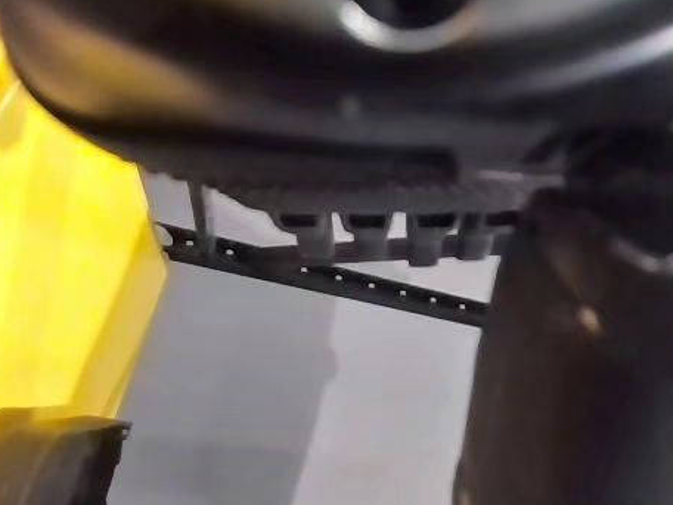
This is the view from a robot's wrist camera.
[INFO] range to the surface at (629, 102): 4.6 cm
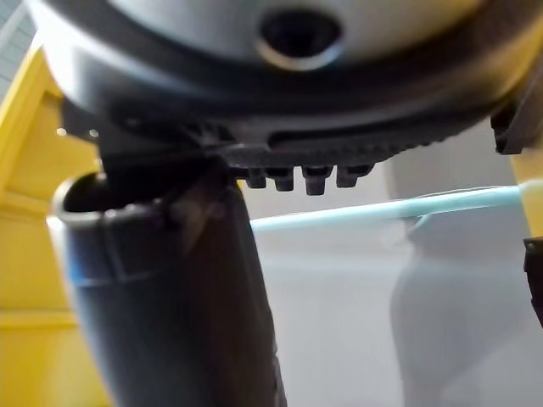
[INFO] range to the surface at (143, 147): 6.0 cm
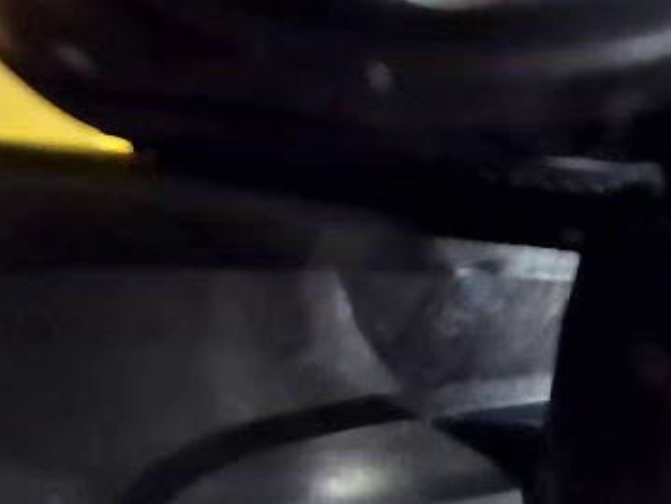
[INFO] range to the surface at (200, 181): 6.8 cm
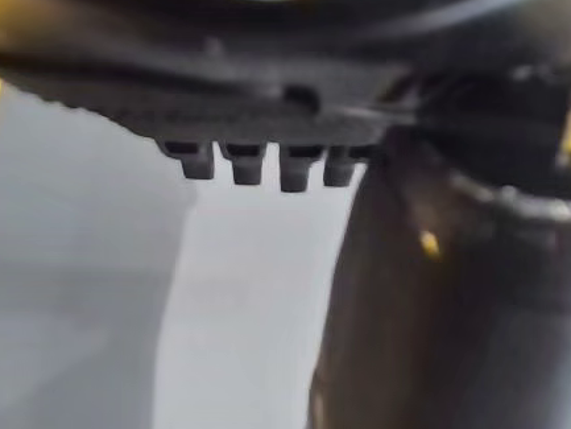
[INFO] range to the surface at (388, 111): 5.3 cm
